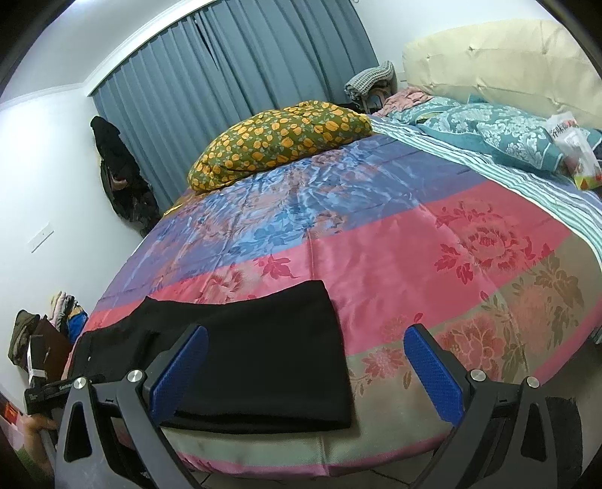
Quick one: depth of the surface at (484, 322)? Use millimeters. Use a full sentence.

The surface at (484, 322) lies at roughly 179 mm from the camera.

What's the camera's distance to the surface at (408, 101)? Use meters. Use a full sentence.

From the viewpoint of this photo, the surface at (408, 101) is 1.034 m away.

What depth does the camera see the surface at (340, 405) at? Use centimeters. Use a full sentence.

The depth of the surface at (340, 405) is 17.4 cm.

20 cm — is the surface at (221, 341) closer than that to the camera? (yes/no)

no

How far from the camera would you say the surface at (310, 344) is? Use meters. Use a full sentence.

The camera sees the surface at (310, 344) at a depth of 0.238 m.

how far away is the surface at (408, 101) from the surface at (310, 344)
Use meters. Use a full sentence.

The estimated distance from the surface at (408, 101) to the surface at (310, 344) is 1.422 m.

